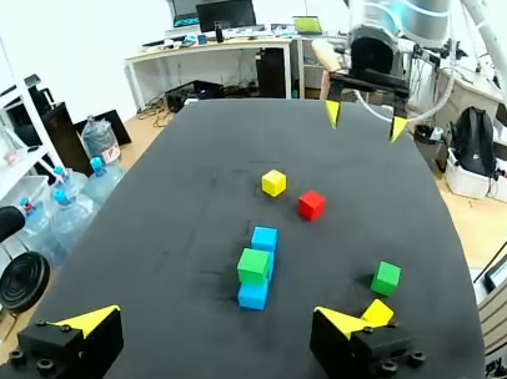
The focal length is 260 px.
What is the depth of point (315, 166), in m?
0.495
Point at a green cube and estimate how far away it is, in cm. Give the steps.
Position in the image: (255, 262)
Endpoints: (250, 284), (256, 251)
Apparent size = √((256 - 250)² + (284 - 251)²) = 34 px
Real size ≈ 3.9 cm
Depth = focal length × real size / apparent size = 260 × 3.9 / 34 = 29.8 cm
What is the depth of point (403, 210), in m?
0.376
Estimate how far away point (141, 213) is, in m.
0.473
